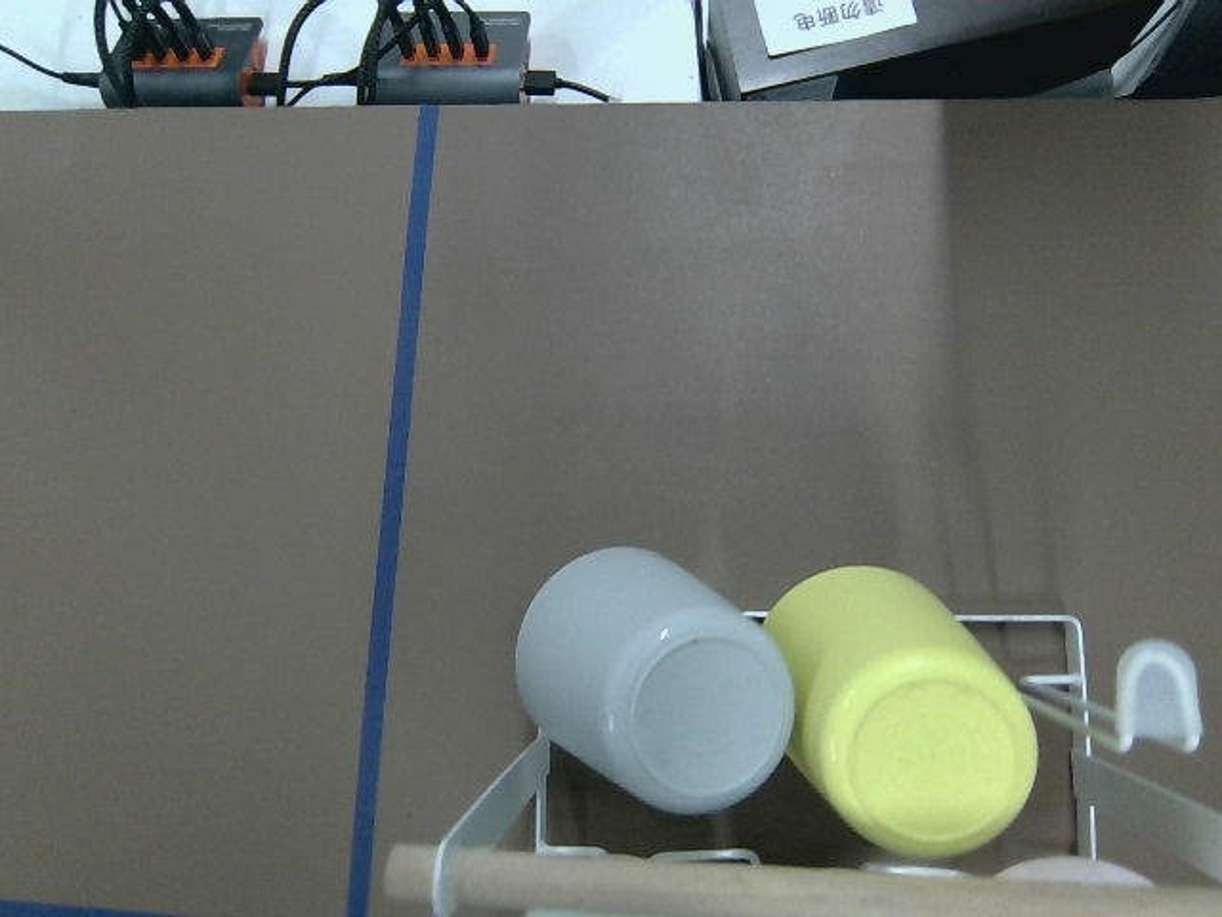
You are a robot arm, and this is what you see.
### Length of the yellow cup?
~0.096 m.

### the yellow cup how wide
~0.059 m.

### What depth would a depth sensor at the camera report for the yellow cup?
~0.231 m.

